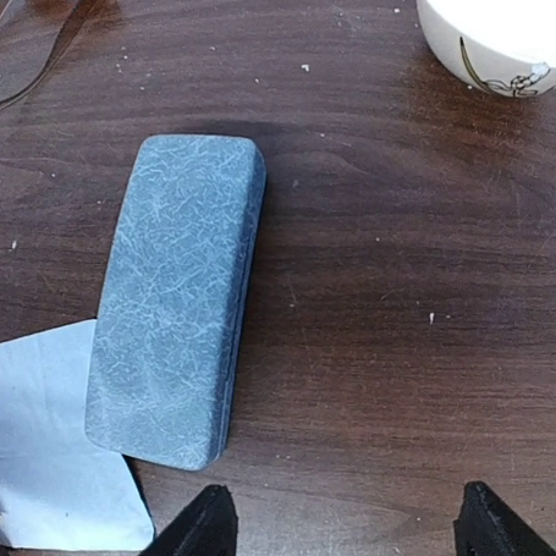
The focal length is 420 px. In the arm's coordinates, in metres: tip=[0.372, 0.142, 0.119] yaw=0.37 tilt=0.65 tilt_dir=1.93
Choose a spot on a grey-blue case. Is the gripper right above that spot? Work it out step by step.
Grey-blue case: at (177, 275)
Going straight down, the gripper lands at: (345, 444)
Gap right in the picture ≈ -0.074 m
Gap up in the picture ≈ 0.078 m
Picture right, in the arm's axes = (cos(yaw), sin(yaw)) = (cos(0.37), sin(0.37)) = (0.932, 0.362)
Picture up, in the arm's axes = (-sin(yaw), cos(yaw)) = (-0.362, 0.932)
Move = gap right · picture right + gap up · picture up = -0.074 · (0.932, 0.362) + 0.078 · (-0.362, 0.932) = (-0.097, 0.046) m
Target = tip + move = (0.372, 0.142) + (-0.097, 0.046) = (0.275, 0.188) m
Distance to move = √((-0.097)² + 0.046²) = 0.107 m
Lined up (within 0.02 m)? 0.107 ≥ 0.02, so no
